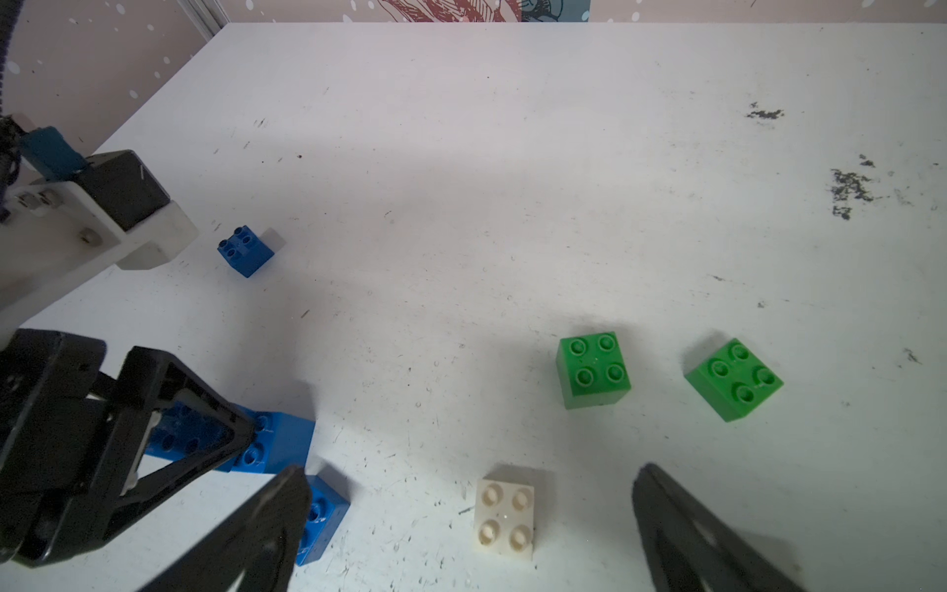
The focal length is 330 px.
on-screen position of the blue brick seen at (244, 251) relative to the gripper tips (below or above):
above
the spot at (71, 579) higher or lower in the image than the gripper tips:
lower
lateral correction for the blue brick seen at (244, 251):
left
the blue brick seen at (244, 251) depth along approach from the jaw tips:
0.214 metres
